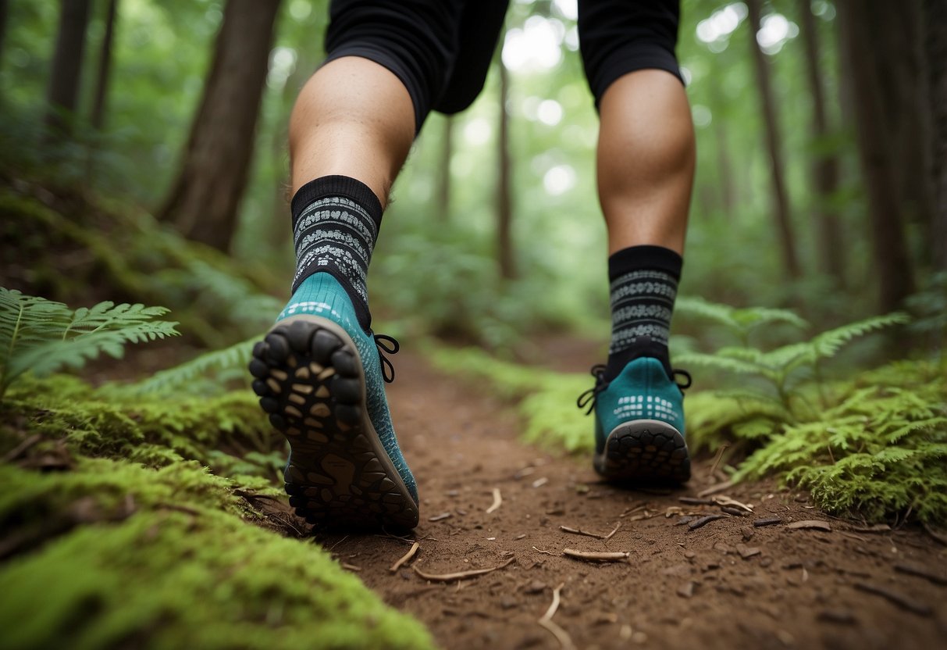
How much farther from the viewer is the black patterned sock near (337, 235) than the teal trail running shoe near (333, 411)?
8.3 centimeters
Range to the small stick near (458, 573)?
52.4 centimeters
Not the pixel distance, the real one: how far is the black patterned sock near (337, 235) from the teal trail running shoe near (333, 411)?
17.9 centimeters
Identify the one closer to the camera: the point at (664, 396) or the sock cuff near (337, 191).
The sock cuff near (337, 191)
